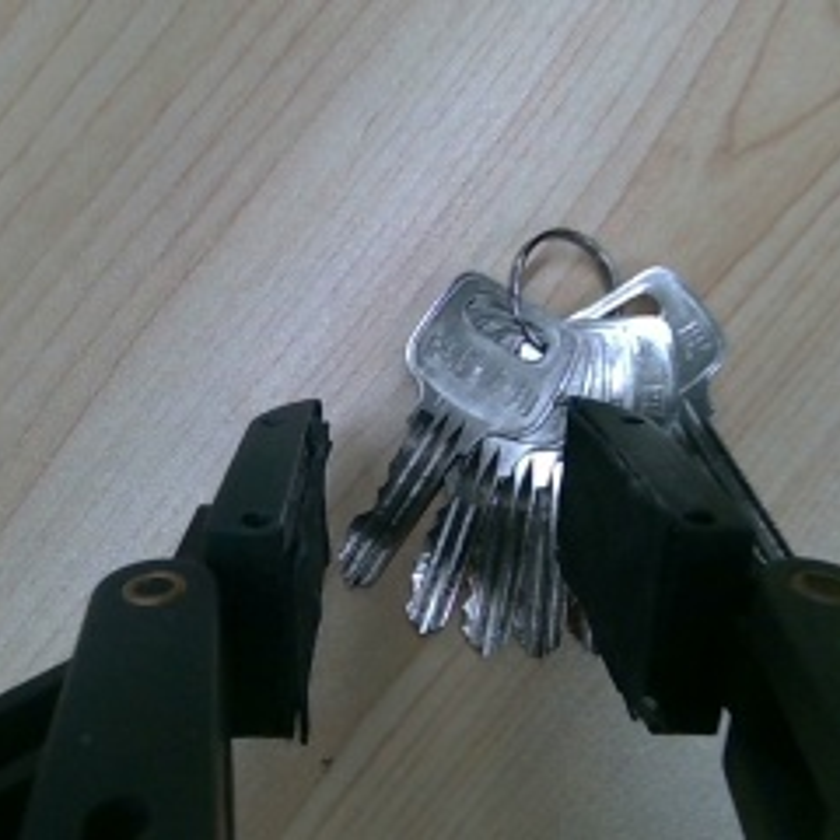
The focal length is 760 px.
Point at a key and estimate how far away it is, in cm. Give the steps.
Pixel: (488, 379)
Opposite edges: (340, 559), (531, 304)
Size in pixels = √((531 - 340)² + (559 - 304)²) = 319 px
Actual size ≈ 5.0 cm
Distance = focal length × actual size / size in pixels = 760 × 5.0 / 319 = 11.9 cm
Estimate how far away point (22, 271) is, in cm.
12.6
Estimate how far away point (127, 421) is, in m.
0.124
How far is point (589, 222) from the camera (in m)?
0.121
